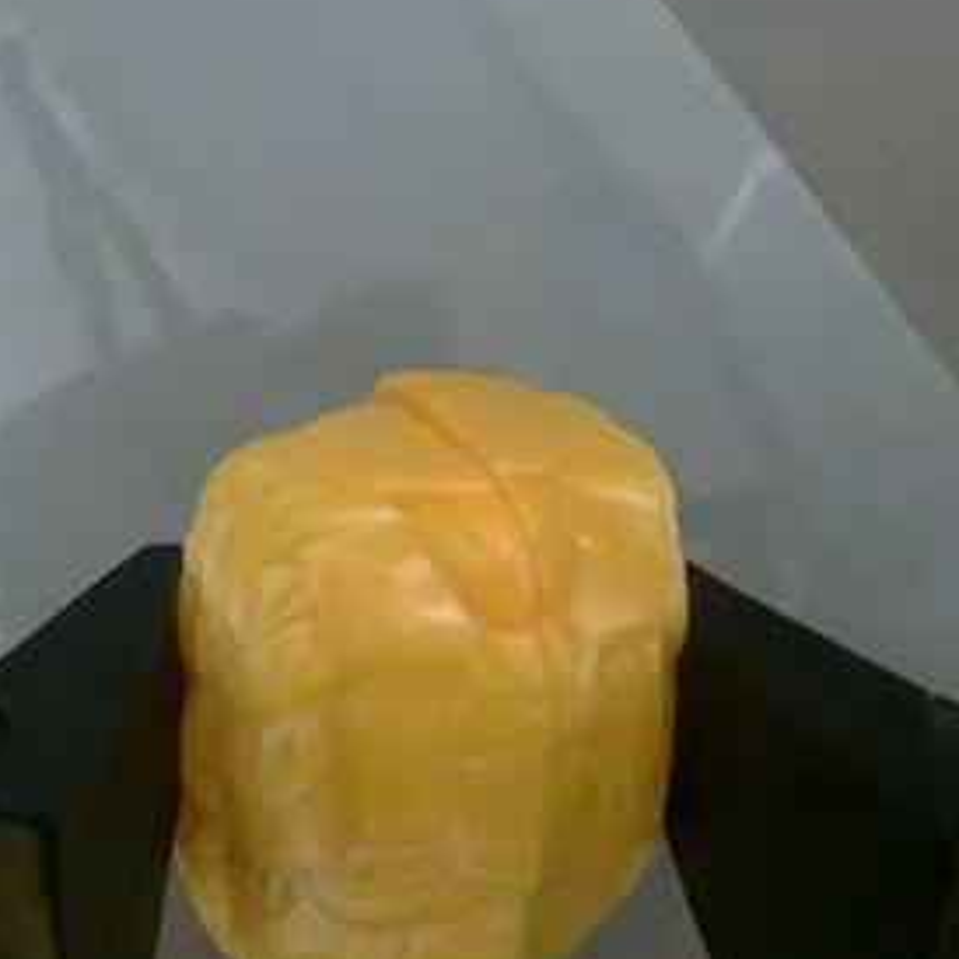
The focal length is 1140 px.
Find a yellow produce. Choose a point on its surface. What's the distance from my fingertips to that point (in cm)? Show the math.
Where the fingertips would meet: pixel (432, 614), depth ≈ 11.0 cm
Yellow produce: pixel (432, 603), depth ≈ 8.0 cm
Forward = object depth - fingertip depth = 8.0 - 11.0 = -3.0 cm
Right of the fingertips ≈ -0.3 cm
Down from the fingertips ≈ -0.6 cm
Straight-line distance = √(forward² + right² + down²) = √((-3.0)² + (-0.3)² + (-0.6)²) = 3.1 cm
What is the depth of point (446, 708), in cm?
7.9
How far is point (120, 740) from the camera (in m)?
0.071
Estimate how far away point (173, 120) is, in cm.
13.6
